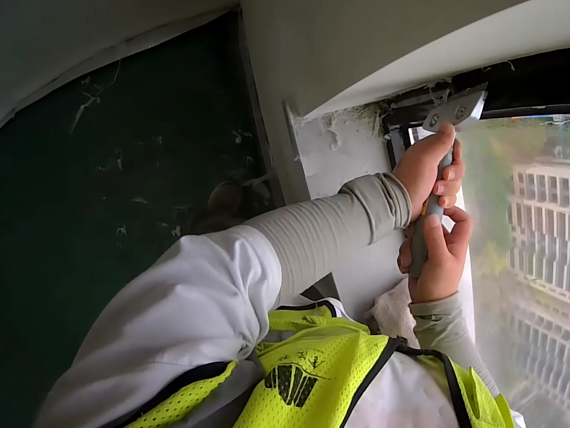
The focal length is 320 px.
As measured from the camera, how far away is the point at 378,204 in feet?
0.96

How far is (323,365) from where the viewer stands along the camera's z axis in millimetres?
183

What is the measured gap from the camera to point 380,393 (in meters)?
0.19

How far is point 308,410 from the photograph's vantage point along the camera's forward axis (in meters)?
0.15

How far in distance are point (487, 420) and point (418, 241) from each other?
210mm

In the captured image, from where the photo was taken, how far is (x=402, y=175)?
0.976 ft

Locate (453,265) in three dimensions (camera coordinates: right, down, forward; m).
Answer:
(0.175, 0.054, 0.291)

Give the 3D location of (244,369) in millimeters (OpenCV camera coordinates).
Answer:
(-28, 87, 165)

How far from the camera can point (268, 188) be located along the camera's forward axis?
1.12 m

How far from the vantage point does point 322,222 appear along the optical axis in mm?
277

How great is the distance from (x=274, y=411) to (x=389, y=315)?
392 mm

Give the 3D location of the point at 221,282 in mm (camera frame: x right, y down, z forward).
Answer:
(-47, 47, 220)

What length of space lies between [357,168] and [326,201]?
234 millimetres

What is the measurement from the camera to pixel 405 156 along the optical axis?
1.015 ft

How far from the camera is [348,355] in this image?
7.82 inches

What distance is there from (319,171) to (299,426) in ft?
1.33
